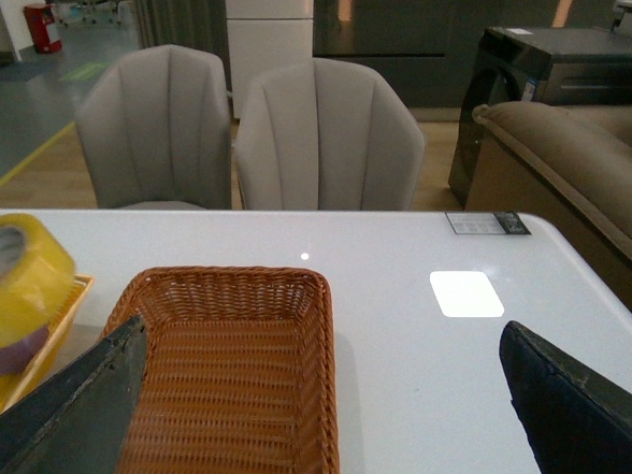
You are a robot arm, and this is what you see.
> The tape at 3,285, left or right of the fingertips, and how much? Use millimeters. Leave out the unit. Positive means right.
-234
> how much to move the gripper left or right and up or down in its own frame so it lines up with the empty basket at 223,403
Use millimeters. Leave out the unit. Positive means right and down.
-78, 312
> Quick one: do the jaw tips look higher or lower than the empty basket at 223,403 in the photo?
higher
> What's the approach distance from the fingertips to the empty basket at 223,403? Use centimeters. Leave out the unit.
22.8
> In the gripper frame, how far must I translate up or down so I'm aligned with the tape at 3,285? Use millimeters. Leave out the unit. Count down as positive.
132
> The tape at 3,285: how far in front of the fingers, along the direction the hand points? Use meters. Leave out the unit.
0.194
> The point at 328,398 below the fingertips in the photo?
yes
